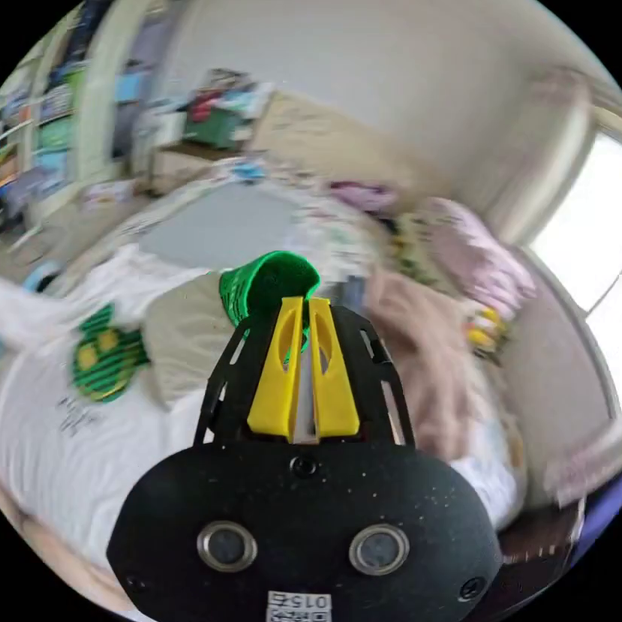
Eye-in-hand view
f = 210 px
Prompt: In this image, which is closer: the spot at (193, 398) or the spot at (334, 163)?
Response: The spot at (193, 398).

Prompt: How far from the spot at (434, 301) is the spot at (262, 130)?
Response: Roughly 7.8 ft.

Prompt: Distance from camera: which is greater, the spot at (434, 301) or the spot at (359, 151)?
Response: The spot at (359, 151).

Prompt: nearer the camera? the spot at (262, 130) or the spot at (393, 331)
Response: The spot at (393, 331).

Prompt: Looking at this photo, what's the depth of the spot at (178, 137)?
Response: Roughly 4.6 ft.

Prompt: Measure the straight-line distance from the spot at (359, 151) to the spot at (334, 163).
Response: Roughly 1.0 ft.

